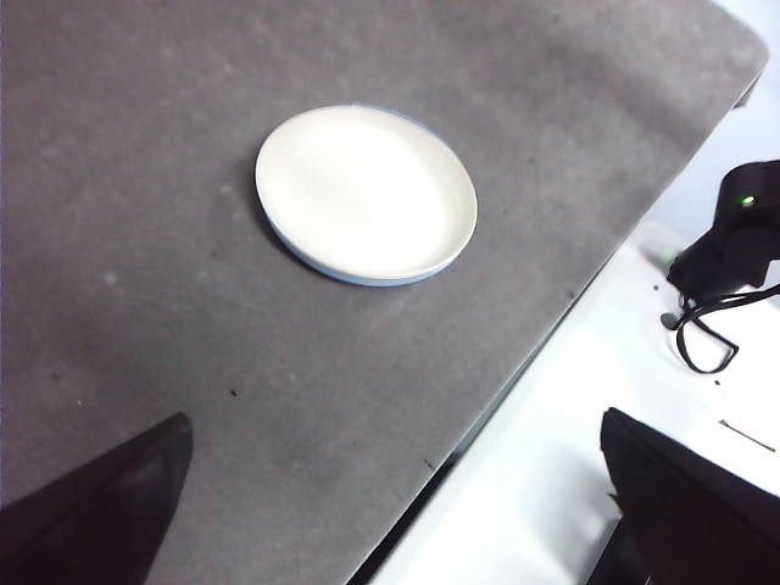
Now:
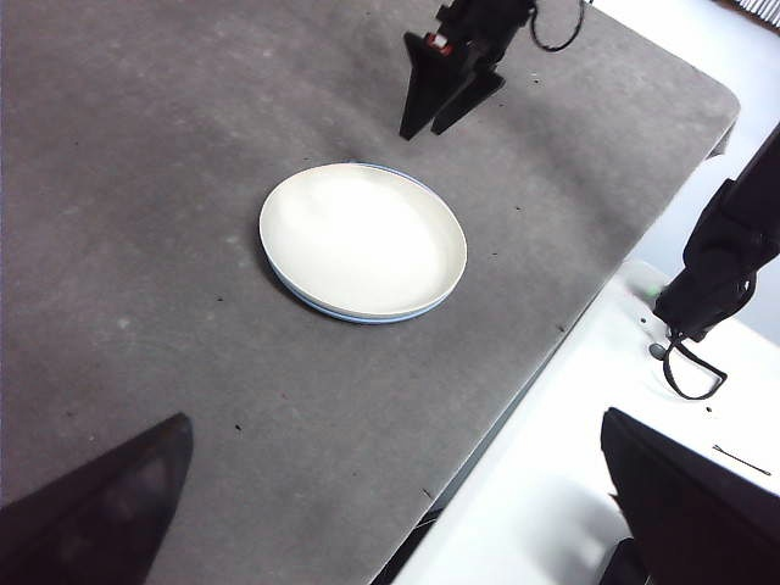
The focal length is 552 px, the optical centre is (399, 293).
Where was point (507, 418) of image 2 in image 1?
[512, 388]
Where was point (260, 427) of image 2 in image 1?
[256, 393]
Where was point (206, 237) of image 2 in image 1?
[198, 185]
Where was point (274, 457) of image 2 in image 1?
[272, 425]
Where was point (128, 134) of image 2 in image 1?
[110, 65]
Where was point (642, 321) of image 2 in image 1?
[655, 288]
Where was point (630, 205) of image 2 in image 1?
[649, 162]
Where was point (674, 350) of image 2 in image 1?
[689, 322]
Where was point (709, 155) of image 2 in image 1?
[734, 107]
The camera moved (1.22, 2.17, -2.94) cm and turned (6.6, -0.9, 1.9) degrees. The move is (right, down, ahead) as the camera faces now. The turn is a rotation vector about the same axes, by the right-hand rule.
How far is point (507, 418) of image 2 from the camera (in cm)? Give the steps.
Same point in image 1: (512, 388)
Lens distortion: small
Corrected for the turn = (512, 388) rotated by (-6.6, 0.9, -1.9) degrees = (528, 451)
Shift in y = 451 - 418 = 33 px
Pixels from centre = 451 - 293 = 158 px
Depth = (focal length * move down - pixels from centre * move ahead) / shift = (552 * 2.17 - 158 * (-2.94)) / 33 = (1197.84 - (-464.52)) / 33 = 1662.36 / 33 = 50.4 cm
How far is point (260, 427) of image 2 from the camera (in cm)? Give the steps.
Same point in image 1: (256, 393)
Lens distortion: small
Corrected for the turn = (256, 393) rotated by (-6.6, 0.9, -1.9) degrees = (266, 465)
Shift in y = 465 - 427 = 38 px
Pixels from centre = 465 - 293 = 172 px
Depth = (focal length * move down - pixels from centre * move ahead) / shift = (552 * 2.17 - 172 * (-2.94)) / 38 = (1197.84 - (-505.68)) / 38 = 1703.52 / 38 = 44.8 cm
